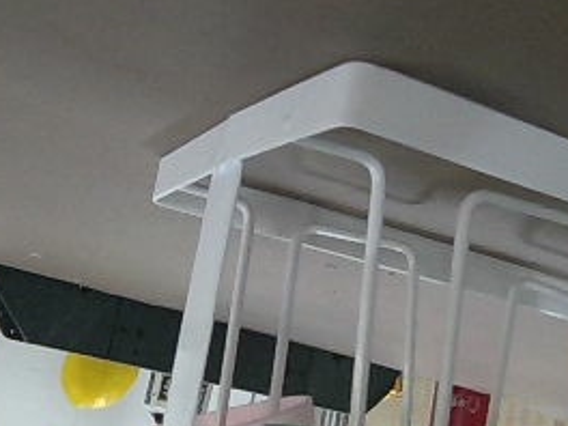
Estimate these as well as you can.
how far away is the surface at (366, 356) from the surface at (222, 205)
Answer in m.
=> ~0.058 m
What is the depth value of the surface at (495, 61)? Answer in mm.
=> ~199 mm
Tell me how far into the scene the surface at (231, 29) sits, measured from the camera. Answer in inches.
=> ~8.2 in
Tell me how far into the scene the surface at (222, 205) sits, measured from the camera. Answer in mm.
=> ~258 mm
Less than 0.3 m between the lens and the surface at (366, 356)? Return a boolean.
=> true
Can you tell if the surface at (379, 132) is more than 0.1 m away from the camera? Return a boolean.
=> true
